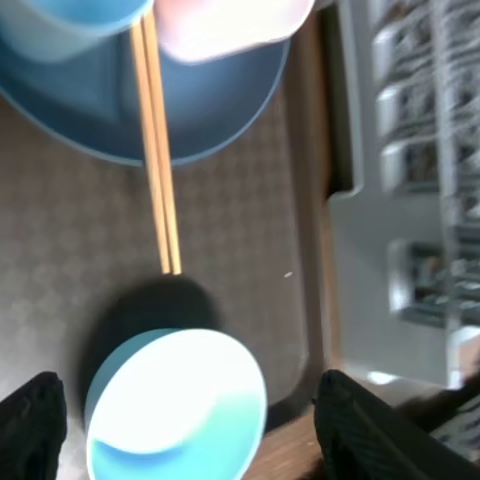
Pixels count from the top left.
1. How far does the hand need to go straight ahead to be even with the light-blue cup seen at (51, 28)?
Close to 5 in.
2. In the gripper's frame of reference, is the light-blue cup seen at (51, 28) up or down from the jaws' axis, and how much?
Move 3 in up.
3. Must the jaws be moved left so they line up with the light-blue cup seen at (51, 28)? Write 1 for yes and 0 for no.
1
